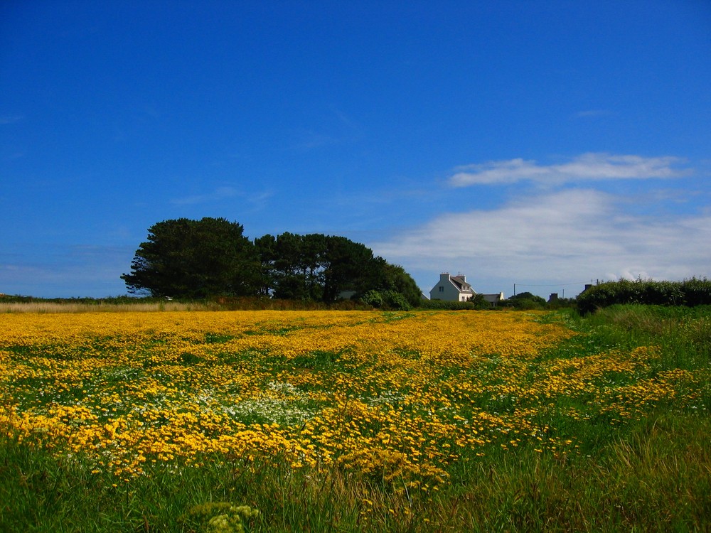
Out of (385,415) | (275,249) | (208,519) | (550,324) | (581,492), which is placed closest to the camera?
(208,519)

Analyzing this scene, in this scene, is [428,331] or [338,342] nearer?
[338,342]

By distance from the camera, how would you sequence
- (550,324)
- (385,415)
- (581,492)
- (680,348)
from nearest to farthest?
(581,492)
(385,415)
(680,348)
(550,324)

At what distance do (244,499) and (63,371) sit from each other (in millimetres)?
8341

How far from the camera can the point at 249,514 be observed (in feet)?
11.5

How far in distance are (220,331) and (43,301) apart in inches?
1096

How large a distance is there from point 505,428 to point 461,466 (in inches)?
70.0

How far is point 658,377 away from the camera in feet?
35.0

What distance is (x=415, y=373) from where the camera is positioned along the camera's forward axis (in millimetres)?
11414

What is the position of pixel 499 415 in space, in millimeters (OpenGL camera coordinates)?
(2217, -2293, -8164)

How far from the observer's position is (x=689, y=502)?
3.96m

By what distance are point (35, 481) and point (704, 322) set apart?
737 inches

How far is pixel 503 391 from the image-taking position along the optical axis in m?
9.60

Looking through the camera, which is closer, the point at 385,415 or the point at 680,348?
the point at 385,415

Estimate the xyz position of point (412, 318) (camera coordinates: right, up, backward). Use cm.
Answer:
(374, -346, -3506)

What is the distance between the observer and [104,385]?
9.53 meters

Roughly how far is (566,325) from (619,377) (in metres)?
16.6

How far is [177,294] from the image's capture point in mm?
60656

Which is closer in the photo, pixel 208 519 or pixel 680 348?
pixel 208 519

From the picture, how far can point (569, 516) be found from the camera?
3812mm

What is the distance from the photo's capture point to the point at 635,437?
20.6ft

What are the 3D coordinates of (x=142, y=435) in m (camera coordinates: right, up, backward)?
(-2.10, -1.66, -5.22)

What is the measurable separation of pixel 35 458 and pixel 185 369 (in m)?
6.87
